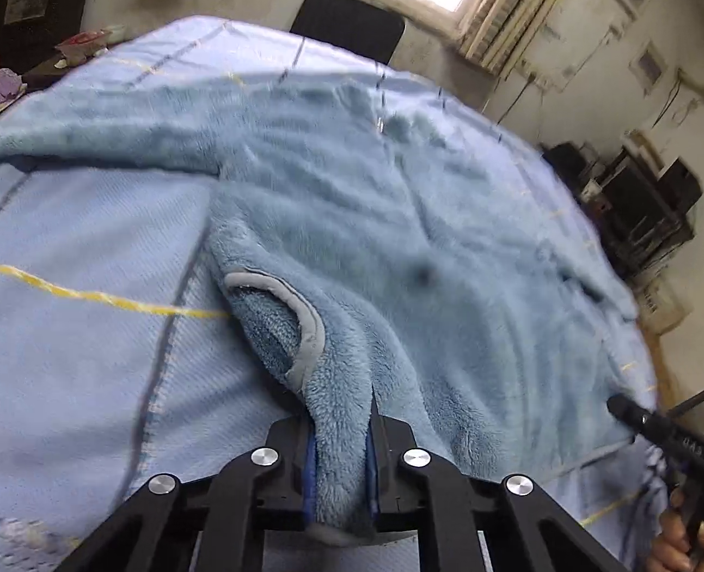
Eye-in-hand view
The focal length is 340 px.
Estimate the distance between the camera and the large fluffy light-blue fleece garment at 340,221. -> 8.0 inches
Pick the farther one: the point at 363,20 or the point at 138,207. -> The point at 363,20
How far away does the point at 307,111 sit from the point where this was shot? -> 11.5 inches
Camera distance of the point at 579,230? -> 21.4 inches
